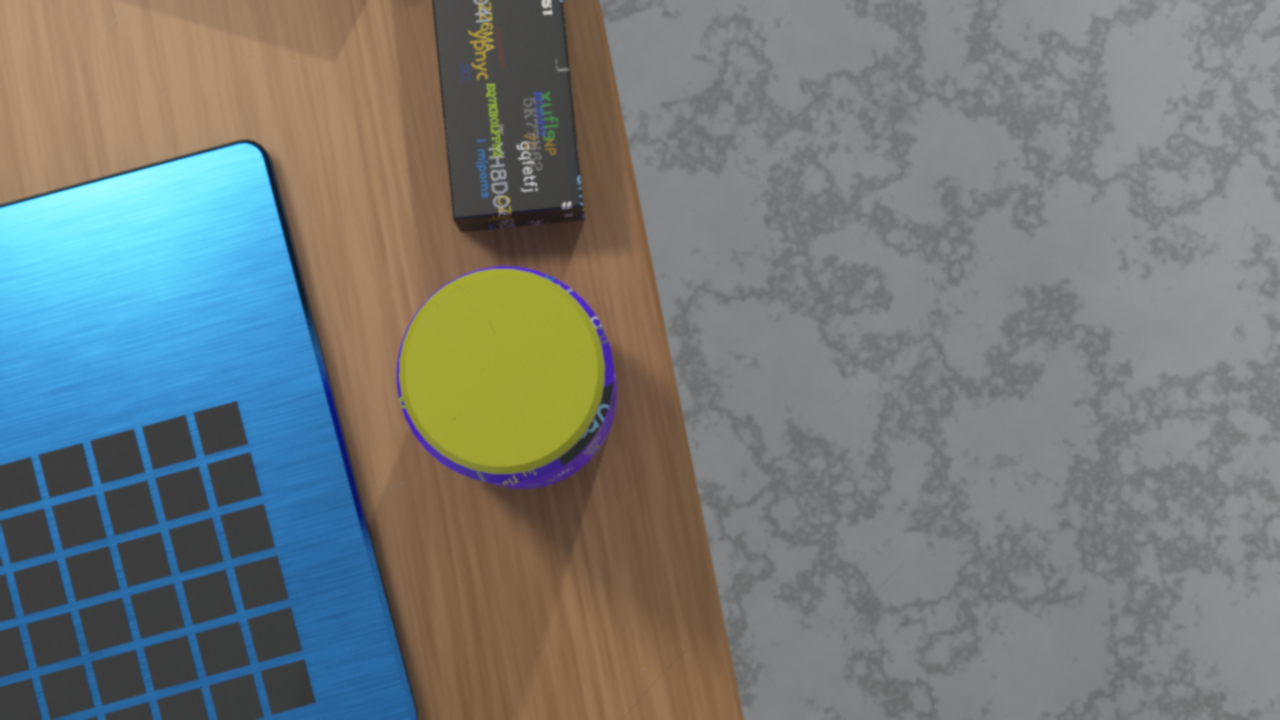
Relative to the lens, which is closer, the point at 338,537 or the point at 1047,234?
the point at 338,537

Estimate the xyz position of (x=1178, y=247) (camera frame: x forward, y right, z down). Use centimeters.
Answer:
(166.4, 38.8, -8.1)

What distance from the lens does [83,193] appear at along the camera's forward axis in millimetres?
832

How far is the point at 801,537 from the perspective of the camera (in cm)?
165.0

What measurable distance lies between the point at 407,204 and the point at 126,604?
17.5cm

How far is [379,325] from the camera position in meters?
0.84

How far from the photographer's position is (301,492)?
0.82 metres

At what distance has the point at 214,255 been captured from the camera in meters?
0.83

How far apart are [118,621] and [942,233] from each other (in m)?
0.95

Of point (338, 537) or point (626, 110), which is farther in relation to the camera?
point (626, 110)

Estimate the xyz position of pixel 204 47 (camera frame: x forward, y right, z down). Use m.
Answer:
(0.848, -0.160, -0.115)

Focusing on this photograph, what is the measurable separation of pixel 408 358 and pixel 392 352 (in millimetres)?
138

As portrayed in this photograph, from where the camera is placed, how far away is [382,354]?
2.755 feet

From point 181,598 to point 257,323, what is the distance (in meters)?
0.10

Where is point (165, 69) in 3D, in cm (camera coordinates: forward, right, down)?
(84.7, -17.4, -10.6)

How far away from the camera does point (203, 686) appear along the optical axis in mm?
819

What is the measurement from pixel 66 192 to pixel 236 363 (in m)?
0.09

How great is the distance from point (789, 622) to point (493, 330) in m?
0.97

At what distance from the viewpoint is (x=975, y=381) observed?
1.66 meters

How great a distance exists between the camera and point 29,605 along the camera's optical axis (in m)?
0.82
